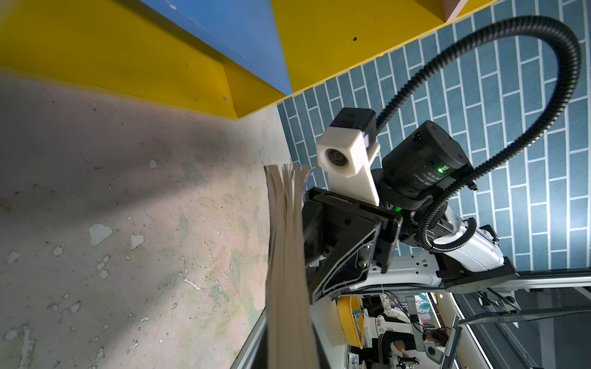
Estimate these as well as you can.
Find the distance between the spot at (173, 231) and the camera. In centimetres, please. approx. 27.8 cm
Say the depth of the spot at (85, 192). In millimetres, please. approx. 201 mm
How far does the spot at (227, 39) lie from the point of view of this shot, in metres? approx. 0.218 m
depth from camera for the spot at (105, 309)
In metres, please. approx. 0.197 m
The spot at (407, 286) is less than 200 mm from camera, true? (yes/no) no
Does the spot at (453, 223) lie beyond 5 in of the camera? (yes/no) yes
